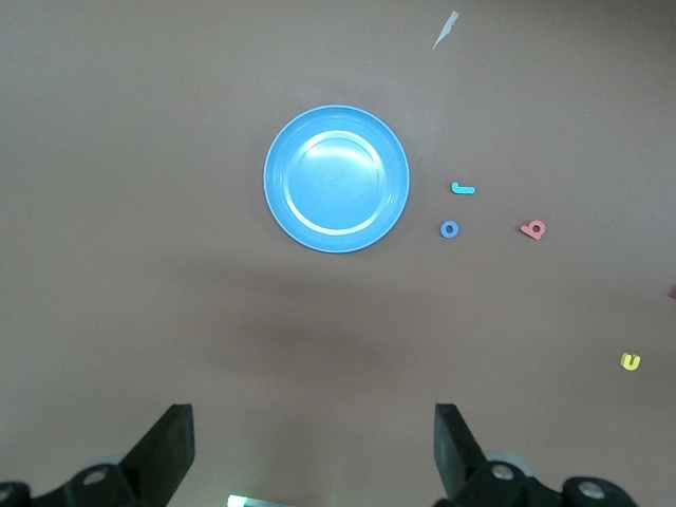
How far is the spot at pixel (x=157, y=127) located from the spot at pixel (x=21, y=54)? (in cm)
19.7 cm
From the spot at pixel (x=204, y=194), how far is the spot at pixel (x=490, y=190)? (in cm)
40.7 cm
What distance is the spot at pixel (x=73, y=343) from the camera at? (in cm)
61.5 cm
